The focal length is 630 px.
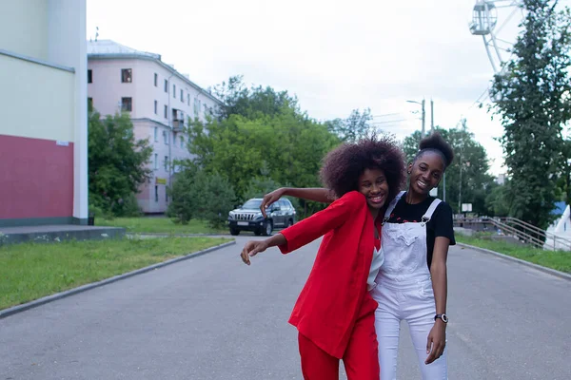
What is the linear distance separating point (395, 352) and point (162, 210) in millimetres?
60400

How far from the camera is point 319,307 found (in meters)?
3.00

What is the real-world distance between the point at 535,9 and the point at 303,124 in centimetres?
2480

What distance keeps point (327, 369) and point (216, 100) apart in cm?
7215

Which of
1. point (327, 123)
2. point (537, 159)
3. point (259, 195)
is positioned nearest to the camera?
point (537, 159)

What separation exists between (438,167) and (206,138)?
48.7 meters

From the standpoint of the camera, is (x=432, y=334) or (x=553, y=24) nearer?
(x=432, y=334)

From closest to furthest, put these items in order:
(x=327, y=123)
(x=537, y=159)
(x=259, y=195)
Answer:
1. (x=537, y=159)
2. (x=259, y=195)
3. (x=327, y=123)

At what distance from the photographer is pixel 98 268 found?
12938 mm

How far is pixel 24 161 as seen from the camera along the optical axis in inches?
821

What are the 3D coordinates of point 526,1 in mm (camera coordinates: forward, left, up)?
(27266, -10479, 8206)

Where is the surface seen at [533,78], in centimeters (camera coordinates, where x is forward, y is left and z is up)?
(2703, -1068, 482)

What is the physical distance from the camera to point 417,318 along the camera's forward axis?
10.4 ft

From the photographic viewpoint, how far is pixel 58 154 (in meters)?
22.3

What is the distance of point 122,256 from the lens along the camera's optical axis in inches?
619

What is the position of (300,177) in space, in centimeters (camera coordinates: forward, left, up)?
(4825, -113, 99)

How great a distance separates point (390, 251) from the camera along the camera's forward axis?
317 cm

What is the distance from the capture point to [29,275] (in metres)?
11.4

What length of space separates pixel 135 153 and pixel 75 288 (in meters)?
42.1

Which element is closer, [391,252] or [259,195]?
[391,252]

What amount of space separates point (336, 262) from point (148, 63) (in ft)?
187

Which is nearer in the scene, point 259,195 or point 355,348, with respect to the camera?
point 355,348

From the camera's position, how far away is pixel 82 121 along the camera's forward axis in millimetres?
22875
